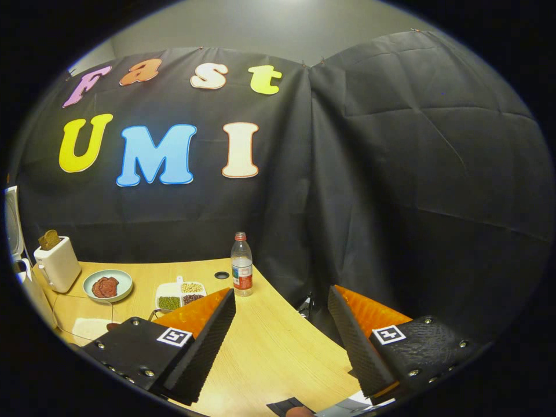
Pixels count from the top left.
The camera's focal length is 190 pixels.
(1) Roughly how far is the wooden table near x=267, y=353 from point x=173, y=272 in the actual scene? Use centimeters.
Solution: 48.0 cm
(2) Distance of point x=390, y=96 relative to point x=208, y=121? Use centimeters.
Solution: 75.9 cm
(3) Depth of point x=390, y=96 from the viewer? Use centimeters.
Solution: 47.1 cm
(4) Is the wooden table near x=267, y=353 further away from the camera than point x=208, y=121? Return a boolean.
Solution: False
